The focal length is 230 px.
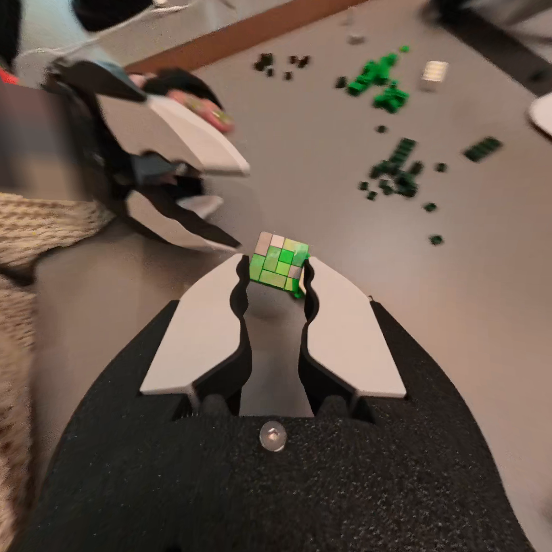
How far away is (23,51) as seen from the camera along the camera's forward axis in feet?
1.21

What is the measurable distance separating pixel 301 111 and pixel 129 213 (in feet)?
0.78

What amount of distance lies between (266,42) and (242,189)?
0.27m

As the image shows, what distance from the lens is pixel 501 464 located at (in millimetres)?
148

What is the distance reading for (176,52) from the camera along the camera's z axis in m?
0.32

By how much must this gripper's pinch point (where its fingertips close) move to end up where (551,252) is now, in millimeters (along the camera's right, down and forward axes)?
(224, -9, 45)

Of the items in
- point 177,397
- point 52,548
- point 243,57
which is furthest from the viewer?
point 243,57

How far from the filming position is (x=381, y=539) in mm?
37

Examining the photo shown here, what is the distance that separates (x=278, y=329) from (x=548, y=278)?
0.712 feet

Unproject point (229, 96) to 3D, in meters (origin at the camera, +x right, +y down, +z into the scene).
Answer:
(-0.062, -0.241, 0.310)

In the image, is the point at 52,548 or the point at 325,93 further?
the point at 325,93

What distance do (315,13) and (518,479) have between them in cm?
55.2

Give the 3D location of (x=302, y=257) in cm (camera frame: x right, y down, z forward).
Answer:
(1.7, -1.1, 14.4)

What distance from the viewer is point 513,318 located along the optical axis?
176mm

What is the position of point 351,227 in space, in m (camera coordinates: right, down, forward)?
(0.072, -0.046, 0.220)

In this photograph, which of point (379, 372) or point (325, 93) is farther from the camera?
point (325, 93)

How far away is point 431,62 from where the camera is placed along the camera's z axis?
10.49 inches

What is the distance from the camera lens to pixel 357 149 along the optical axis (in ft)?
0.83

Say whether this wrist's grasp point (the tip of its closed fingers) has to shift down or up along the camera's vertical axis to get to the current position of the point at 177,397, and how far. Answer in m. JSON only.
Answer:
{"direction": "down", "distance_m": 0.041}

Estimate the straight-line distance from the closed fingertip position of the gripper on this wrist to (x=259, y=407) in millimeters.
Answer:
117

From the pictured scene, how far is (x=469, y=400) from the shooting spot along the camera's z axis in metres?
0.16

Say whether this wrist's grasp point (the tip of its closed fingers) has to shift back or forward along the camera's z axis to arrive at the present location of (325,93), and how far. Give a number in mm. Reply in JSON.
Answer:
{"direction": "forward", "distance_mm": 145}

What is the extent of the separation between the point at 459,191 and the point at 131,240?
0.33 m

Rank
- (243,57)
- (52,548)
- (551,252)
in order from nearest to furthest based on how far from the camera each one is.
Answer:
(52,548)
(551,252)
(243,57)

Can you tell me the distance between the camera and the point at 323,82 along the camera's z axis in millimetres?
296

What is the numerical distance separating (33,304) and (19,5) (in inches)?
47.70

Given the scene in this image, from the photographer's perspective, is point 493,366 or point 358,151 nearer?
point 493,366
